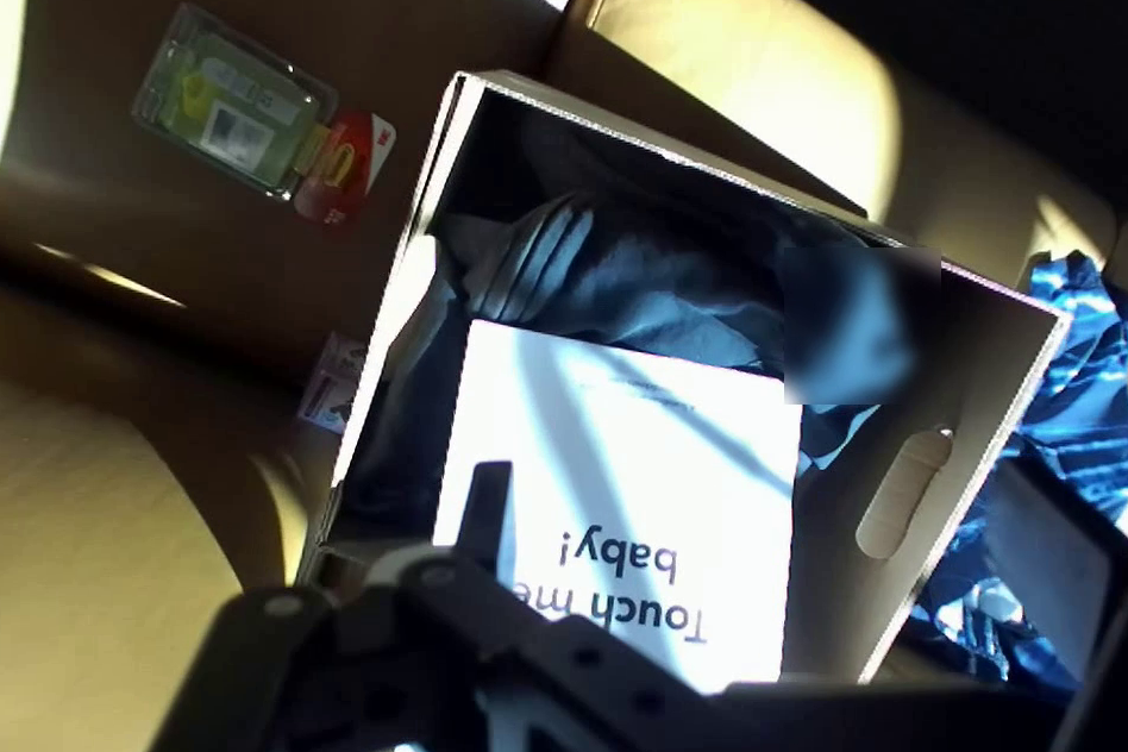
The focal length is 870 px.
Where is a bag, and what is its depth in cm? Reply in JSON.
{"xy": [1086, 399], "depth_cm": 87.9}
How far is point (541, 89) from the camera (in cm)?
51.4
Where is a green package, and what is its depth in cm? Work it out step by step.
Pixel: (239, 102)
Edges: (204, 156), (264, 50)
Span in the image = √((264 − 204)² + (156 − 50)²) = 122 px
Actual span ≈ 9.5 cm
Depth = focal length × actual span ÷ span in the image = 870 × 9.5 ÷ 122 = 67.7 cm
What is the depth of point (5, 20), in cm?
64.7
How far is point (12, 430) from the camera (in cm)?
54.8
